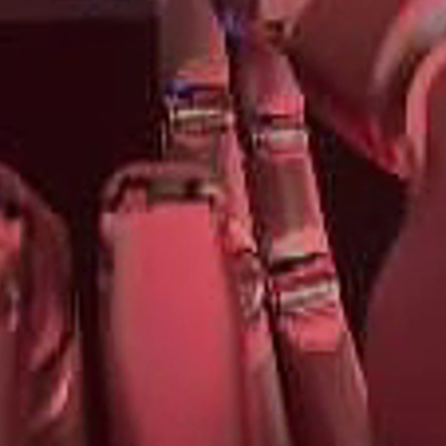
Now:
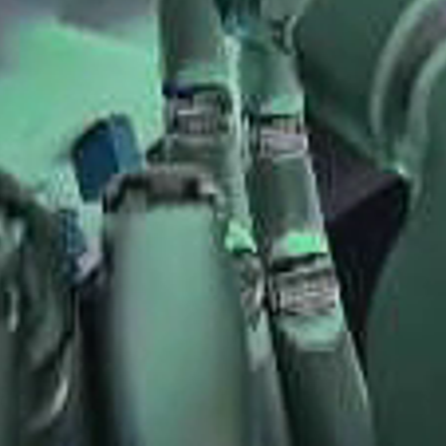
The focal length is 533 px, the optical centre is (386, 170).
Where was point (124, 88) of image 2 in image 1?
out of view
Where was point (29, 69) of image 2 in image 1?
out of view
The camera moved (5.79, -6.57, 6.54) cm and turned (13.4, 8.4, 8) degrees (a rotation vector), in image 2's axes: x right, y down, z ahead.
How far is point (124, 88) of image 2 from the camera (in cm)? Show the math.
Same point in image 1: out of view, so can't triangulate
Depth by eye ≈ 15.8 cm
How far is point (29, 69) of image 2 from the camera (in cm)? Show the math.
Same point in image 1: out of view, so can't triangulate
Depth by eye ≈ 12.4 cm
